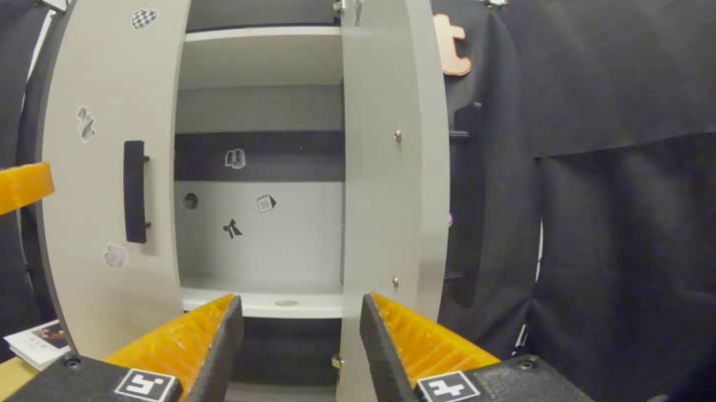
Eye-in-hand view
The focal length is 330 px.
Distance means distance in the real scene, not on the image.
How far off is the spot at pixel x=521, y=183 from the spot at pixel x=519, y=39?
64 centimetres.

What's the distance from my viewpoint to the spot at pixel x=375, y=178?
26 centimetres.

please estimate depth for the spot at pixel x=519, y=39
100 centimetres.

